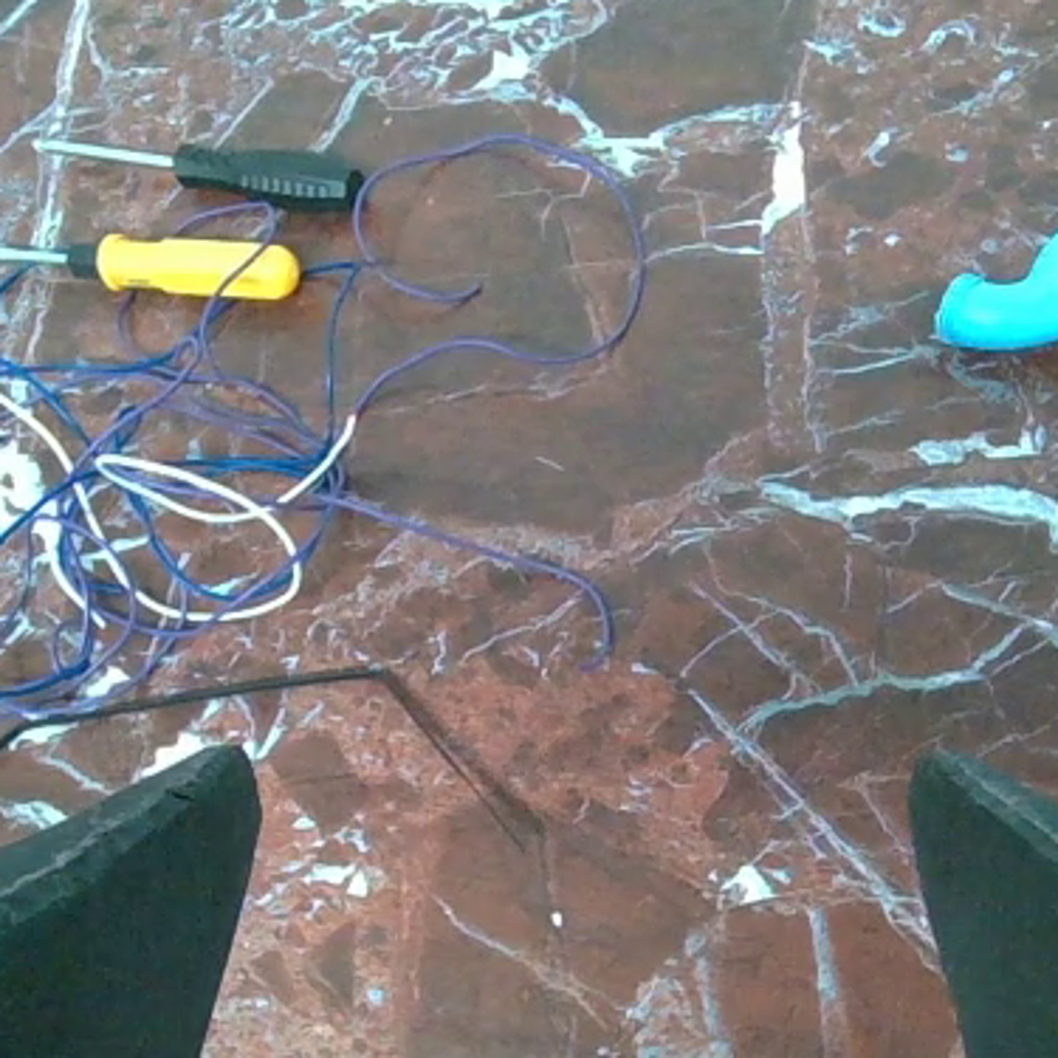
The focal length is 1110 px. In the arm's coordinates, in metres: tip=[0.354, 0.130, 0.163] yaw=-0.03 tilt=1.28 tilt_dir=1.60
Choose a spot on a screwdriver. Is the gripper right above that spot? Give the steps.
Screwdriver: pixel (134, 263)
Going straight down, the gripper lands at: (670, 931)
Error right in the image ≈ -0.178 m
Error up in the image ≈ 0.225 m
Image right, in the arm's axes = (cos(yaw), sin(yaw)) = (cos(-0.03), sin(-0.03)) = (1.000, -0.030)
Image up, in the arm's axes = (-sin(yaw), cos(yaw)) = (0.030, 1.000)
Move = error right × image right + error up × image up = -0.178 × (1.000, -0.030) + 0.225 × (0.030, 1.000) = (-0.171, 0.230) m
Goal = tip + move = (0.354, 0.130) + (-0.171, 0.230) = (0.183, 0.360) m
Length of the move = √((-0.171)² + 0.230²) = 0.287 m
Lined up (within 0.02 m)? 0.287 ≥ 0.02, so no
